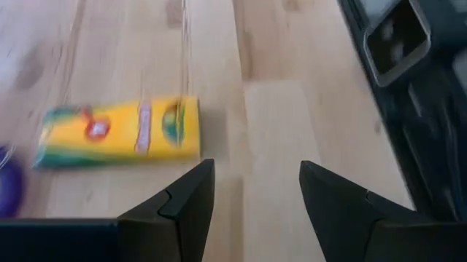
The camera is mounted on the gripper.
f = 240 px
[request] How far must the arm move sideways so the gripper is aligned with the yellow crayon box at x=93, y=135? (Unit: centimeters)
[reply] left 9.6
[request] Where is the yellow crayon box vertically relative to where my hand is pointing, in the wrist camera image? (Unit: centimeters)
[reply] up 0.5
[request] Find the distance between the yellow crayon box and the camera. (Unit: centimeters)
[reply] 14.1
